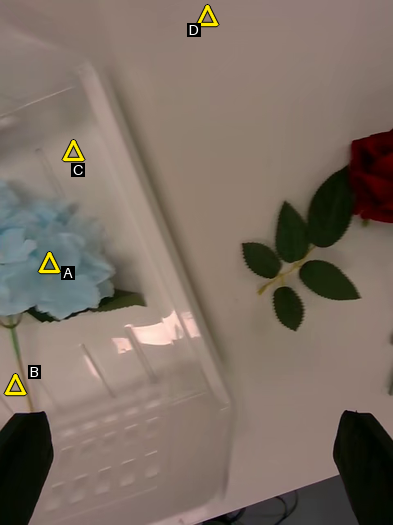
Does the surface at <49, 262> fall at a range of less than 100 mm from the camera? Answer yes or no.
no

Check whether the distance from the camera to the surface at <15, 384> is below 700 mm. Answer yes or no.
yes

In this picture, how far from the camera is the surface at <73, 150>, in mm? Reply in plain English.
The range from the camera to the surface at <73, 150> is 263 mm.

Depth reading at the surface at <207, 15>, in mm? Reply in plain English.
From the lens, the surface at <207, 15> is about 244 mm away.

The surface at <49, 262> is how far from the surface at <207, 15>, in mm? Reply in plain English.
The distance from the surface at <207, 15> to the surface at <49, 262> is 220 mm.

